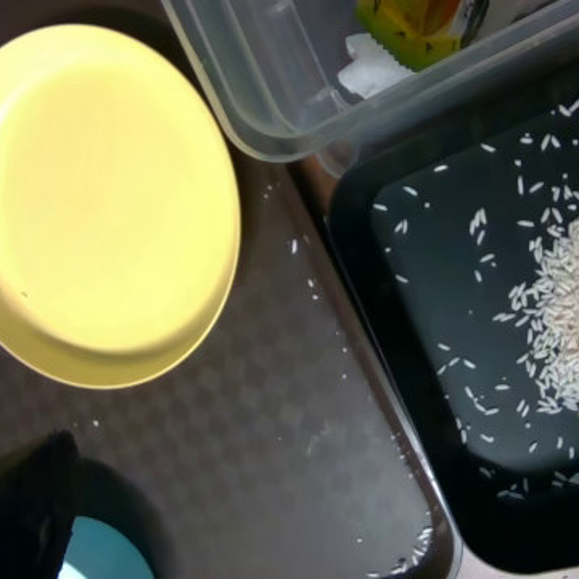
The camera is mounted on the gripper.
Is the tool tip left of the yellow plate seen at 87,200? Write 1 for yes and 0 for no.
0

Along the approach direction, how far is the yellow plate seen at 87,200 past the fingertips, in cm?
20.6 cm

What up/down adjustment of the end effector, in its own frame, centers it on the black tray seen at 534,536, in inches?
Down: 5.5 in

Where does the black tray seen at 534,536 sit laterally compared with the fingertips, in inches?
Right: 3.8 in

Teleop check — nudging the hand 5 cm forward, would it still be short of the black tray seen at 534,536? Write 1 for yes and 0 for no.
1

